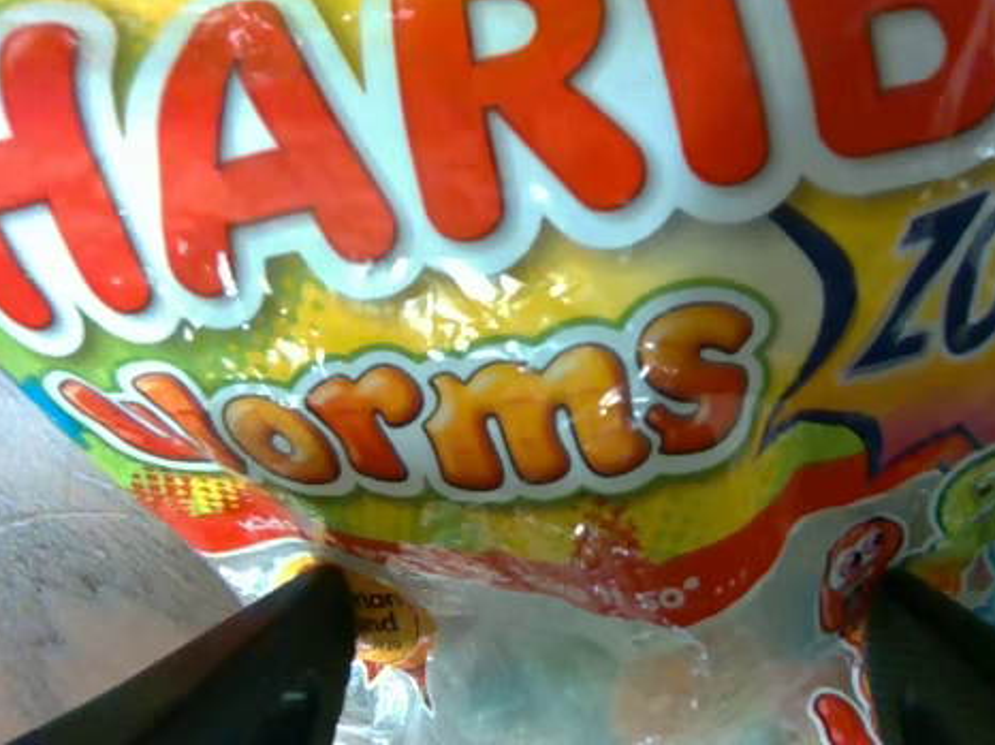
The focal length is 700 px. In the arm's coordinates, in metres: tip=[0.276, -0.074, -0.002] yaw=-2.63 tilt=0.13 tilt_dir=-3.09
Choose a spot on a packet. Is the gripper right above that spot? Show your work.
Packet: at (598, 297)
Where the gripper would land: (597, 607)
Gap right in the picture ≈ -0.001 m
Gap up in the picture ≈ 0.055 m
Picture right, in the arm's axes = (cos(yaw), sin(yaw)) = (cos(-2.63), sin(-2.63)) = (-0.872, -0.490)
Picture up, in the arm's axes = (-sin(yaw), cos(yaw)) = (0.490, -0.872)
Move = gap right × picture right + gap up × picture up = -0.001 × (-0.872, -0.490) + 0.055 × (0.490, -0.872) = (0.028, -0.047) m
Target = tip + move = (0.276, -0.074) + (0.028, -0.047) = (0.304, -0.121) m
Length of the move = √(0.028² + (-0.047)²) = 0.055 m
Lined up (within 0.02 m)? 0.055 ≥ 0.02, so no
